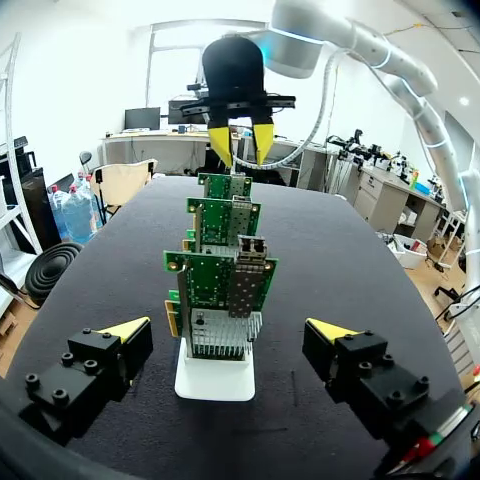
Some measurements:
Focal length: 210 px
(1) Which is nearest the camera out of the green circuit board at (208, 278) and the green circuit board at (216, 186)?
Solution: the green circuit board at (208, 278)
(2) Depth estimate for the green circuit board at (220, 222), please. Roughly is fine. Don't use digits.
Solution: seven inches
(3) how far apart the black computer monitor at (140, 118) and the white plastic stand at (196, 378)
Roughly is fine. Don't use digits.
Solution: one hundred thirty inches
